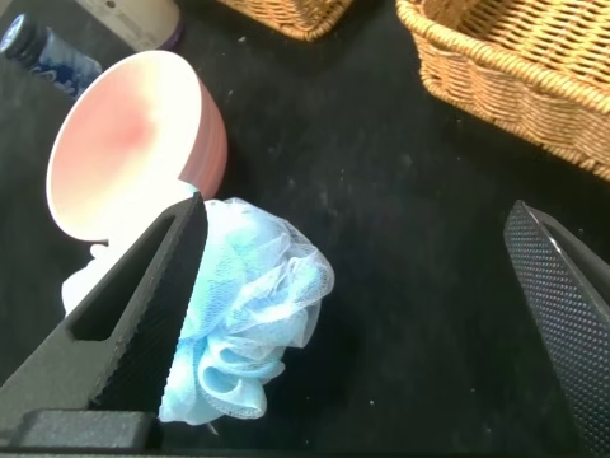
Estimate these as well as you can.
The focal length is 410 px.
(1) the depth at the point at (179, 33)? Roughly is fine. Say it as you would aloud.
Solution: Forty-three centimetres
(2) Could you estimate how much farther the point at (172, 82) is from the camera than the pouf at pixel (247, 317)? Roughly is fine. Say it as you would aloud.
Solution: Twelve centimetres
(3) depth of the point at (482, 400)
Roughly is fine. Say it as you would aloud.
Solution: Twenty-one centimetres
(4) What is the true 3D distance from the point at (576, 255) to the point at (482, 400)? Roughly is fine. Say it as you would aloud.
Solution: Fifteen centimetres
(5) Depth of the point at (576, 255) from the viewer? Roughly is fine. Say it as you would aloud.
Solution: Nine centimetres
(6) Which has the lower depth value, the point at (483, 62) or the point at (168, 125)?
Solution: The point at (483, 62)
